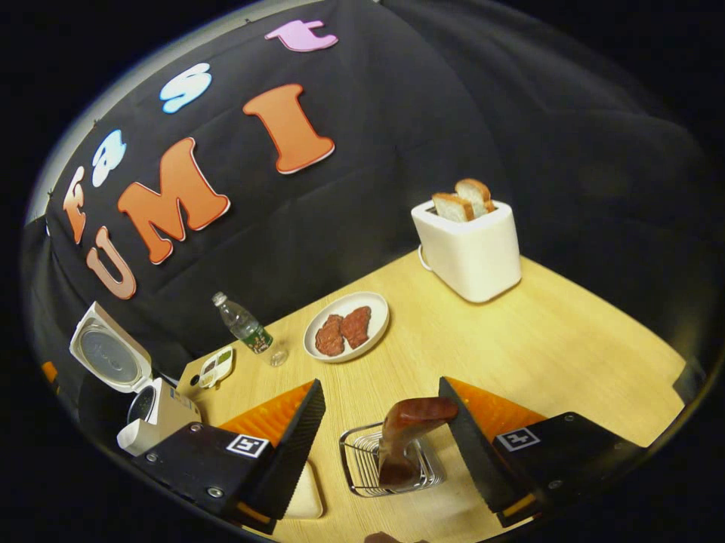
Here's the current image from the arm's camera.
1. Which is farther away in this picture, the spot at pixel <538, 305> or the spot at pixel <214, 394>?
The spot at pixel <214, 394>.
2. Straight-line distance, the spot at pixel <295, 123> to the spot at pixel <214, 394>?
85 cm.
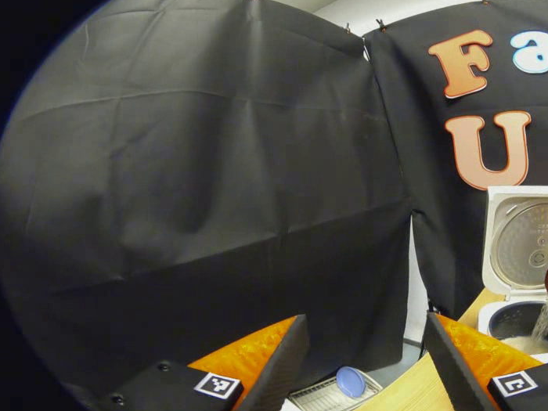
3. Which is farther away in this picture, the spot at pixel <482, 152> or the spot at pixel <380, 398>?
The spot at pixel <482, 152>.
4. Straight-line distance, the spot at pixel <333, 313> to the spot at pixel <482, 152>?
85 cm.
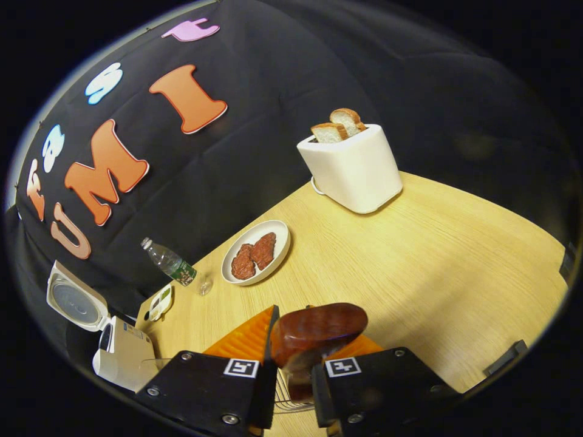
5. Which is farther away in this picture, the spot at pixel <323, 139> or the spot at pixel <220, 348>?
The spot at pixel <323, 139>.
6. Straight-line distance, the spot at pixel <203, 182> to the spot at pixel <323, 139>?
42 cm.
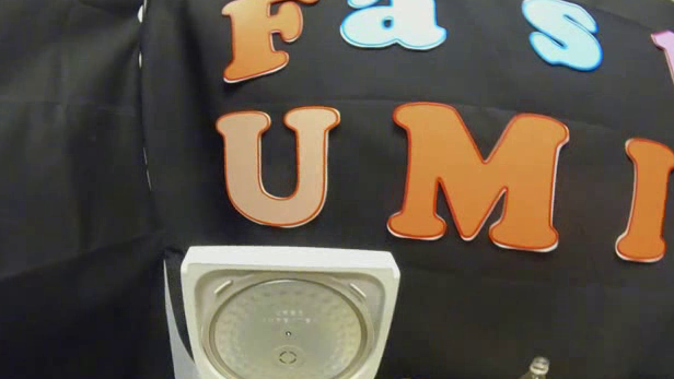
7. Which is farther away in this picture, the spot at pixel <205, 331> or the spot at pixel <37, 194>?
The spot at pixel <37, 194>.
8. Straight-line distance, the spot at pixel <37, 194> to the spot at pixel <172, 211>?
47 cm.
